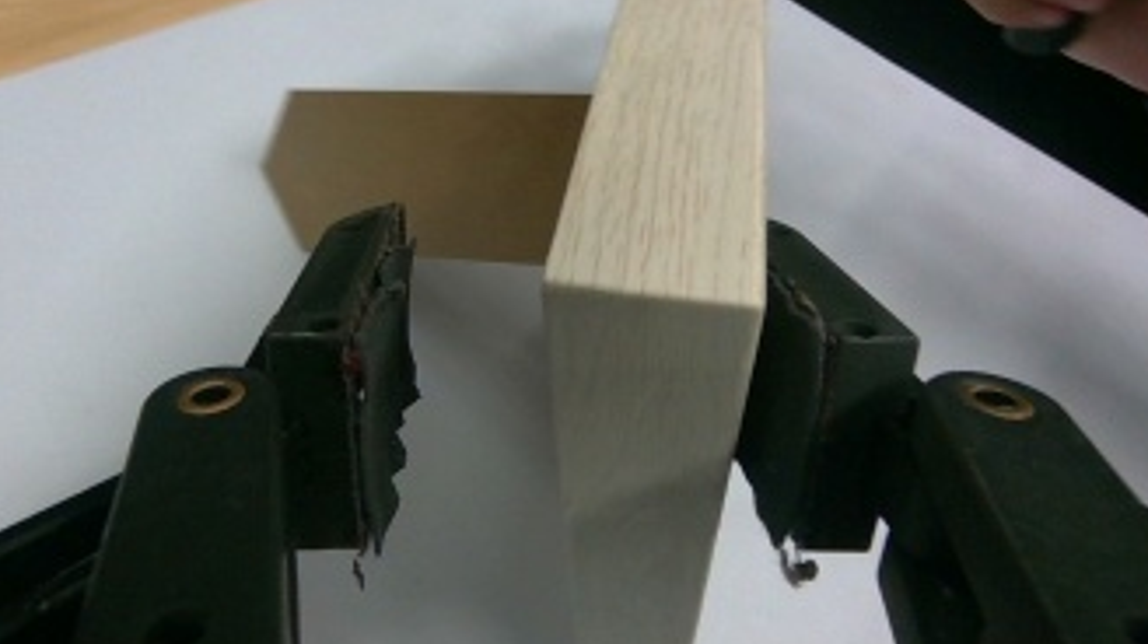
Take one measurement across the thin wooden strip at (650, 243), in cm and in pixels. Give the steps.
Physical size ≈ 2.0 cm
Opposite edges: (555, 240), (762, 247)
Size in pixels = √((762 − 555)² + (247 − 240)²) = 207 px
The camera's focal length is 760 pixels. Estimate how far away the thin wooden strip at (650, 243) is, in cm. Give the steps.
Distance = focal length × physical size ÷ size in pixels = 760 × 2.0 ÷ 207 = 7.3 cm
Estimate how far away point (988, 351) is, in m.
0.35
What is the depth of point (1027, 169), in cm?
46.7
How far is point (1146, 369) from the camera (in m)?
0.37
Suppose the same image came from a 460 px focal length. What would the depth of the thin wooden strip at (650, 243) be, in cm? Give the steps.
Distance = focal length × physical size ÷ size in pixels = 460 × 2.0 ÷ 207 = 4.4 cm
